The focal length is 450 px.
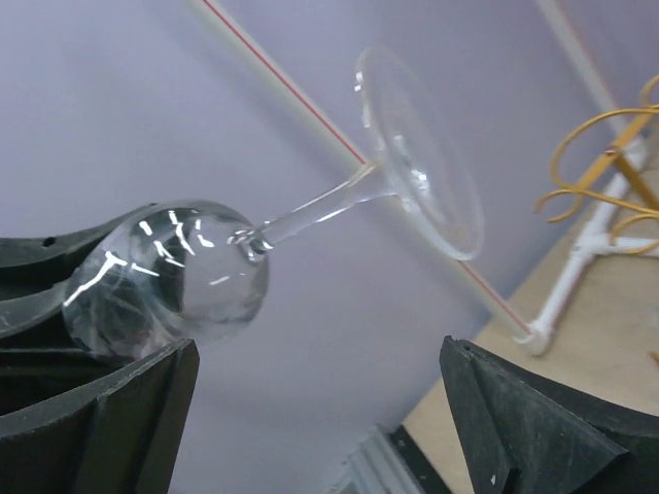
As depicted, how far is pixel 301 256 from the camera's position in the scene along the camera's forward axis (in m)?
0.679

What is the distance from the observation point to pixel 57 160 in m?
0.549

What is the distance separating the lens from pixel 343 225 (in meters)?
0.688

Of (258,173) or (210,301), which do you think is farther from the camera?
(258,173)

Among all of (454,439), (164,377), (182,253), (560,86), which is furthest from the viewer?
(560,86)

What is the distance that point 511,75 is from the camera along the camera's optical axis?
0.706m

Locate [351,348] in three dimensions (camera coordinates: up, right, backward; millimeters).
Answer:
(-170, 37, -748)

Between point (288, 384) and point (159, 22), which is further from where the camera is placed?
point (288, 384)

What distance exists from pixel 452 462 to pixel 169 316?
615 mm

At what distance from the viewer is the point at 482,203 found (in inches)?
29.52

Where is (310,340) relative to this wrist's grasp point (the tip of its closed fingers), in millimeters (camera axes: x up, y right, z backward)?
(-122, -28, -572)

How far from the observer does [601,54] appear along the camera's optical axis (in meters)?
0.749

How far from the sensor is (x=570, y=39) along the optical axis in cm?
64.2

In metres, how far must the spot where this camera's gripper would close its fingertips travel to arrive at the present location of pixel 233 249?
0.051

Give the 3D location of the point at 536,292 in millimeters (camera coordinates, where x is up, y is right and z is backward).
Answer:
(-76, 345, -743)

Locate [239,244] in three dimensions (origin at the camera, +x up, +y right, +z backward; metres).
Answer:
(0.001, -0.035, -0.174)

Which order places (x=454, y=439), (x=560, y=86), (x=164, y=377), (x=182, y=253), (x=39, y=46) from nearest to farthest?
(x=164, y=377)
(x=182, y=253)
(x=39, y=46)
(x=454, y=439)
(x=560, y=86)

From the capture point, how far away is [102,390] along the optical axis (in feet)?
0.295

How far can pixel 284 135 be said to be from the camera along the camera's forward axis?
62.4 centimetres

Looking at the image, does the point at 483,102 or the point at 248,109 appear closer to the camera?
the point at 248,109

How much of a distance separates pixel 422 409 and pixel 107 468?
0.748 m

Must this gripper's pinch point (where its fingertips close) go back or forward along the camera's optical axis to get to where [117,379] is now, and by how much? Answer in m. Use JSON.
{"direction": "back", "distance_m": 0.050}

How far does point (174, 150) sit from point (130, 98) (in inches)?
3.19

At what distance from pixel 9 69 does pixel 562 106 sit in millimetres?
796

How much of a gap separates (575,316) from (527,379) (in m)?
0.655

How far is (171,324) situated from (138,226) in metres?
0.042

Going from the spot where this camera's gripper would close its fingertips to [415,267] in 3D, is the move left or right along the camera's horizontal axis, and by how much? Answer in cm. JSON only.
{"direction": "right", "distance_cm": 14.6}
